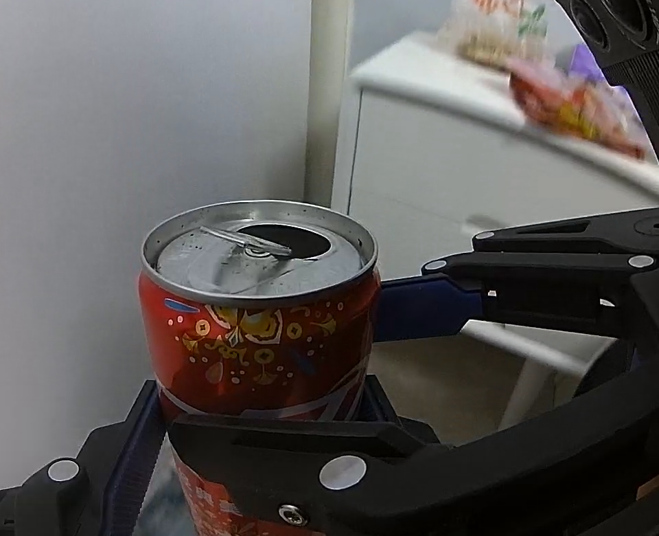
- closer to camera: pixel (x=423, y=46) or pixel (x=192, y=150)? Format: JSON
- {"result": "pixel (x=192, y=150)"}
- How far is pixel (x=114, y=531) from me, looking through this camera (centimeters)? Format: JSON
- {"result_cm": 6}
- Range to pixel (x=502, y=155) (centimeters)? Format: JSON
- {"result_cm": 36}
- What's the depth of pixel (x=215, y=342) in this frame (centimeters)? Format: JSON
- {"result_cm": 9}
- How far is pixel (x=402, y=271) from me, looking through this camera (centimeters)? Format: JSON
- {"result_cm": 50}
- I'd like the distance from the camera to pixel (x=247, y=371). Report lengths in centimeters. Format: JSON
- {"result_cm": 9}
